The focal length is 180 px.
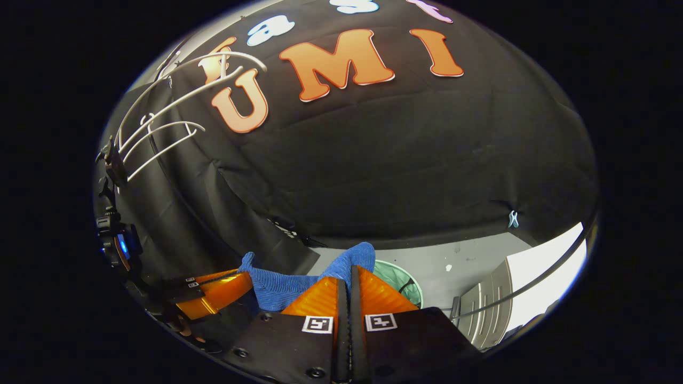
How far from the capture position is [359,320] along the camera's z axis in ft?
0.202

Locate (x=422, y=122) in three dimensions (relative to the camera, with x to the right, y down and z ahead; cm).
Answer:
(31.4, -33.2, 56.9)

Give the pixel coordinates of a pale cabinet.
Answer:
(486, 323)

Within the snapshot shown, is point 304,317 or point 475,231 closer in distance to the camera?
point 304,317

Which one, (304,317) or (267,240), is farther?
(267,240)

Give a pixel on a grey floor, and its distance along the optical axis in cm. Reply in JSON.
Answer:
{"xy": [464, 261], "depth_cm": 93.3}

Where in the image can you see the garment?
(283,288)

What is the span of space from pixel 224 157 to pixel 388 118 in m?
0.847

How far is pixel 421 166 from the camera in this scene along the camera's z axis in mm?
710

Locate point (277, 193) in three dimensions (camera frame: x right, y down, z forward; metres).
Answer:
(-0.365, -0.014, 0.905)

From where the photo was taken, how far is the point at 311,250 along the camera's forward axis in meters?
1.262

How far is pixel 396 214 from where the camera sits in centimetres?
94.5

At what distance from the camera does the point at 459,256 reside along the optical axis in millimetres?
988

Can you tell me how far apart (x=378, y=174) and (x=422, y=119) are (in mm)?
343

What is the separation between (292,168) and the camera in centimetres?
78.0

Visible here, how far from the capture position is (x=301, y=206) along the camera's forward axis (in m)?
0.957

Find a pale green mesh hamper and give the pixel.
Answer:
(403,280)

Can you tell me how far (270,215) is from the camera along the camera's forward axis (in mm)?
1043

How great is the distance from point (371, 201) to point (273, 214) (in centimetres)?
62.3

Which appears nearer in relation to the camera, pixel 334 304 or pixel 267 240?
pixel 334 304

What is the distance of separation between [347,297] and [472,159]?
873 millimetres
